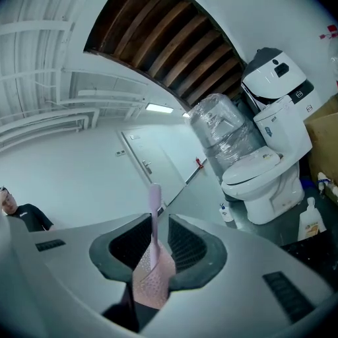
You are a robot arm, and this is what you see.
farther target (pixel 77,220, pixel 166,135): Pixel 166,135
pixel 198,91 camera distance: 145 centimetres
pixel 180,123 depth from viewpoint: 435 centimetres
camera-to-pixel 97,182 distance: 138 centimetres
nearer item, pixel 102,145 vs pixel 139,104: Pixel 102,145
